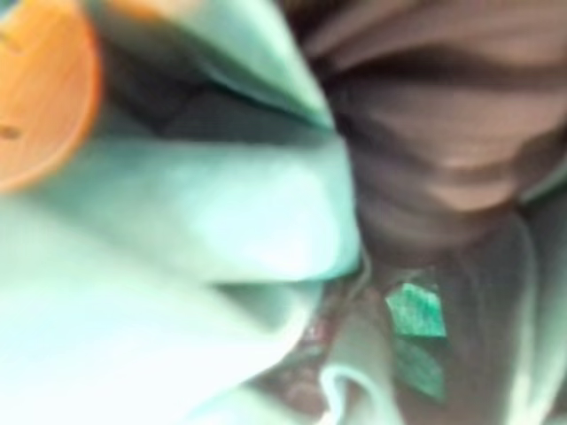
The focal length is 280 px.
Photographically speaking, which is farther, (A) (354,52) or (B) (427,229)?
(B) (427,229)

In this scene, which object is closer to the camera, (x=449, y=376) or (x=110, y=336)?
(x=110, y=336)

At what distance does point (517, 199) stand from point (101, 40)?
0.379 feet

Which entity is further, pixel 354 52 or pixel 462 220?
pixel 462 220

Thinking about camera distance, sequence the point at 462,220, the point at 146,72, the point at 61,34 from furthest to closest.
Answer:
the point at 462,220
the point at 146,72
the point at 61,34

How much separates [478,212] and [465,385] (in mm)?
59

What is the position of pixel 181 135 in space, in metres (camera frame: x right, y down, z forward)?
(-0.024, -0.021, 0.062)

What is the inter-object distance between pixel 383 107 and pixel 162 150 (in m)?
0.048

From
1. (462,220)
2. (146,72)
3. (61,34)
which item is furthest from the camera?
(462,220)

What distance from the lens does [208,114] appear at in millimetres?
62

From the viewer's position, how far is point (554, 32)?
0.051 m

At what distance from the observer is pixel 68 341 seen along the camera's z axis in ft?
0.137

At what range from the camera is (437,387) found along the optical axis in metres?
0.101

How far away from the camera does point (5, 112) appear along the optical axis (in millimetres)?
38

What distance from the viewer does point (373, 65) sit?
60mm

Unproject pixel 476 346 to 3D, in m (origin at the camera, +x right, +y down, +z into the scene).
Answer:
(0.063, 0.040, 0.095)

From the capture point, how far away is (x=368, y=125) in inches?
2.69

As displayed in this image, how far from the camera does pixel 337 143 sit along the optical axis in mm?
61

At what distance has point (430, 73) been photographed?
0.060 m

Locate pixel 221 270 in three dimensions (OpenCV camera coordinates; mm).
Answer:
(-14, 8, 55)

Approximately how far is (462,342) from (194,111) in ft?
0.370

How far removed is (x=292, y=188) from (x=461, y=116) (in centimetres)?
5.1
